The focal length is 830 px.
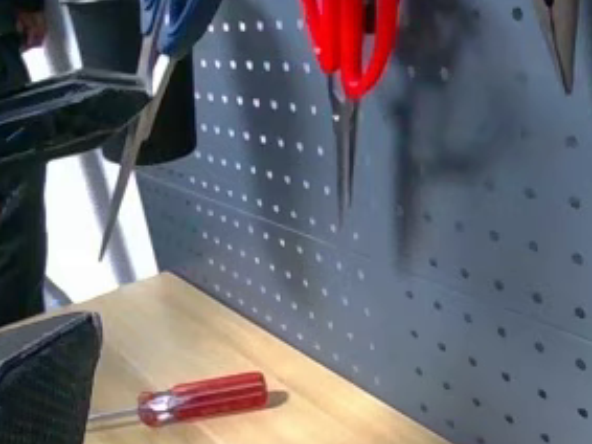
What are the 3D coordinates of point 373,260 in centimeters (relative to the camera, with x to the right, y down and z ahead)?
(4.5, 2.3, 48.5)

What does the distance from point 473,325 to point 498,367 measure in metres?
0.025

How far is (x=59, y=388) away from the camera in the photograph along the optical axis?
88 mm

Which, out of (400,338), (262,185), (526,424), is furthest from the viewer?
(262,185)

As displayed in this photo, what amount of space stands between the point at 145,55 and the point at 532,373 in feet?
0.749

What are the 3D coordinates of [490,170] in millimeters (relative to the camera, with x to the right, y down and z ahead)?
(86, -23, 369)

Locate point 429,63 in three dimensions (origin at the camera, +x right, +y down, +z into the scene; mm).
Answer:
(61, -72, 381)

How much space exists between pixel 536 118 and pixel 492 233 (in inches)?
2.67

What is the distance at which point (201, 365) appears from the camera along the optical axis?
610 millimetres

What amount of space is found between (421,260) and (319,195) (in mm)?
101

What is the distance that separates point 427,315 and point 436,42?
0.503 ft

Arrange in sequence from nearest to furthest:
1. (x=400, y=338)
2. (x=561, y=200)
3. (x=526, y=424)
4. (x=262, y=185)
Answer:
(x=561, y=200)
(x=526, y=424)
(x=400, y=338)
(x=262, y=185)

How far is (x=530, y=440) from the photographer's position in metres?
0.402

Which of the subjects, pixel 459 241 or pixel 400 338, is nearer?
pixel 459 241

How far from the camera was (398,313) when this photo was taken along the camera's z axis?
1.574 ft

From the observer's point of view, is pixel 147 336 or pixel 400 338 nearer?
pixel 400 338

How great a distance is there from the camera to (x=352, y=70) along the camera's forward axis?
381 millimetres

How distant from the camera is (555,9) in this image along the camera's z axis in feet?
0.953

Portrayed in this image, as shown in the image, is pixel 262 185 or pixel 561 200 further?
pixel 262 185

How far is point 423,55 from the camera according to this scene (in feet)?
1.253

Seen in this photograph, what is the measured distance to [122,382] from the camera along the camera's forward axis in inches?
23.87

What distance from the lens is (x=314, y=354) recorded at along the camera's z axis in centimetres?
59.3

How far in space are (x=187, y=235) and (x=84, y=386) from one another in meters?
0.666
